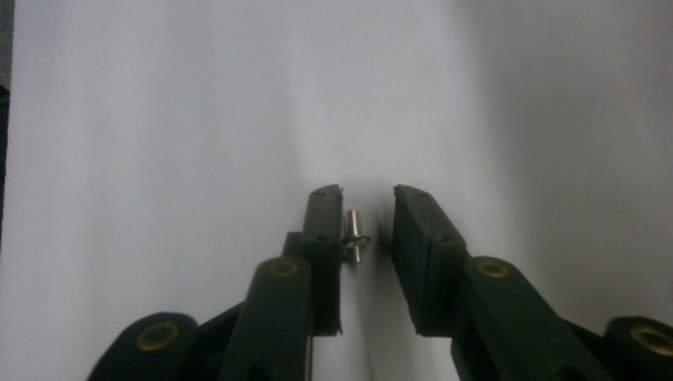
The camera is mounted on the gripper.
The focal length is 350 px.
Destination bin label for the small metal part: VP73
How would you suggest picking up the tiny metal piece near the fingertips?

Centre it, then close the fingers gently.

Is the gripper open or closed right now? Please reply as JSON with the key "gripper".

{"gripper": "open"}

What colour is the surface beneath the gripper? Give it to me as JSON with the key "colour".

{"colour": "white"}

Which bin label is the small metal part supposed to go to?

The small metal part should go to the bin labelled VP73.

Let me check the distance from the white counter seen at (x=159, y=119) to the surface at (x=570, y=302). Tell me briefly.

Best guess: 14.9 centimeters.

